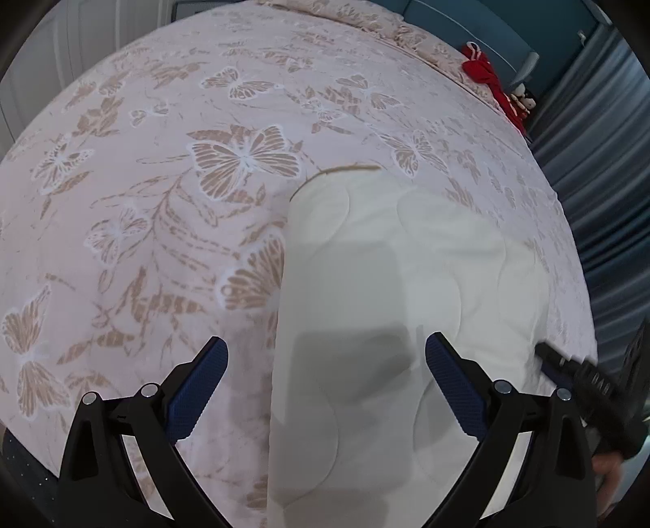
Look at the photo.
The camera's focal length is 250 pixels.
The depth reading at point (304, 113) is 13 inches.
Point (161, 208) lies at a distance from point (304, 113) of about 10 inches.
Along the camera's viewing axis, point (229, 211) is 9 inches out.
